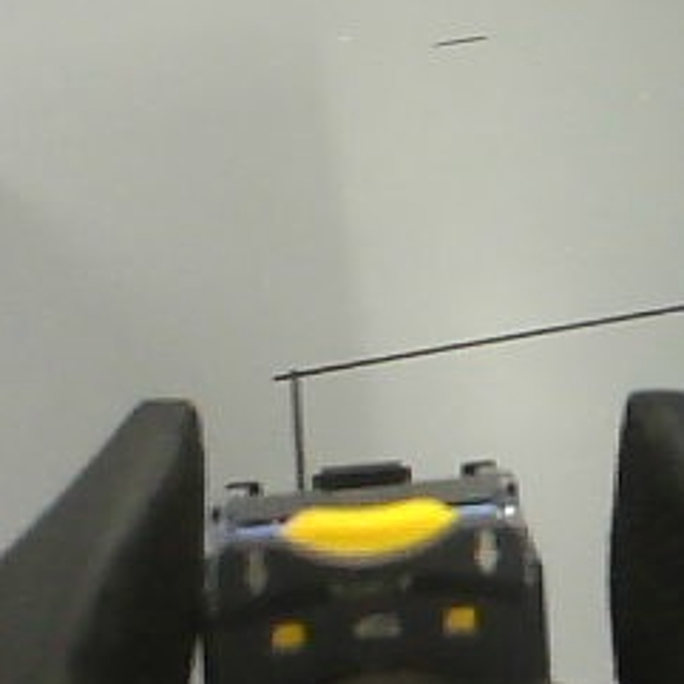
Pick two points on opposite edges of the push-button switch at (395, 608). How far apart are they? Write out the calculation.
Actual span ~ 2.6 cm
Endpoints: (207, 641), (542, 583)
Span in pixels = sqrt((542 - 207)**2 + (641 - 583)**2) = 340 px
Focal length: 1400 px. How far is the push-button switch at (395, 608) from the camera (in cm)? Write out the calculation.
Distance from the camera = focal length * actual span / span in pixels = 1400 * 2.6 / 340 = 10.7 cm
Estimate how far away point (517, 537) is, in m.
0.113
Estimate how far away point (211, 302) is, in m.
1.790
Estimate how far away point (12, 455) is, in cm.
159.9
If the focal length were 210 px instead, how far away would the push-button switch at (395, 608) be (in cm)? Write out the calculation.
Distance from the camera = focal length * actual span / span in pixels = 210 * 2.6 / 340 = 1.6 cm
